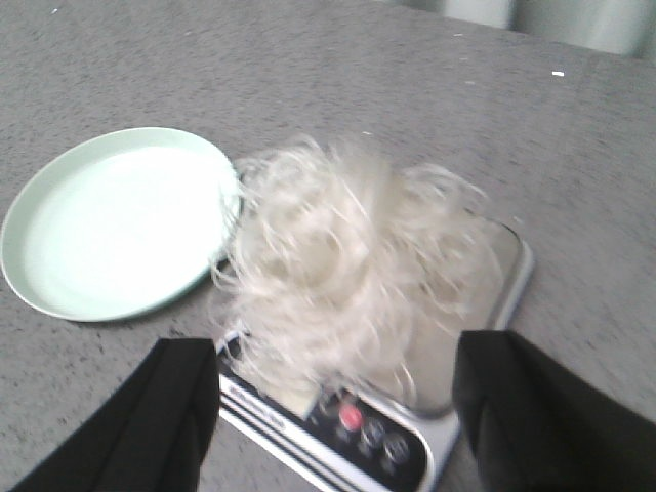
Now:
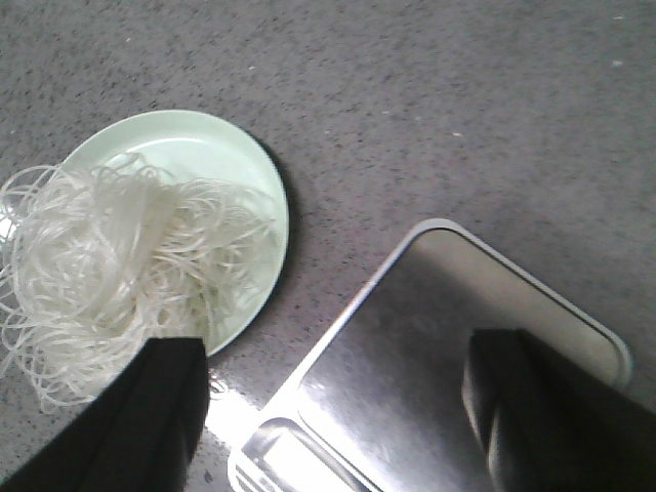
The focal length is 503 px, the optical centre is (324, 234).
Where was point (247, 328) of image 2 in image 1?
[205, 284]
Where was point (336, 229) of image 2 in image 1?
hidden
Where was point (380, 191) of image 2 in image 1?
hidden
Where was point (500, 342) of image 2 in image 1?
on the gripper
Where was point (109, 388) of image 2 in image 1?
on the gripper
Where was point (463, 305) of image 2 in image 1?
hidden
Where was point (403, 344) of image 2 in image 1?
hidden
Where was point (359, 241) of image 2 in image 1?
hidden
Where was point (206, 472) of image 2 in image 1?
hidden
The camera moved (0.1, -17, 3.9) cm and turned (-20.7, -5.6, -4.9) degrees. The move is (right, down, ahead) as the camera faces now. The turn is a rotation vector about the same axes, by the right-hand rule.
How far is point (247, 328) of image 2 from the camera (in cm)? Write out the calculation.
Match in image 1: (205, 284)
Lens distortion: small
Without the rotation = (205, 284) rotated by (20.7, 5.6, 4.9) degrees = (257, 91)
Disparity in y = 91 - 328 = -237 px
Pixels from centre = 91 - 234 = -143 px
Depth = (focal length * move down - pixels from centre * move ahead) / disparity = (503 * (-17) - (-143) * 3.9) / (-237) = (-8551 - (-557.7)) / (-237) = -7993.3 / (-237) = 33.7 cm
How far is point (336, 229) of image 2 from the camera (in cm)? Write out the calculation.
Match in image 1: hidden, so can't triangulate
Depth ≈ 34.6 cm
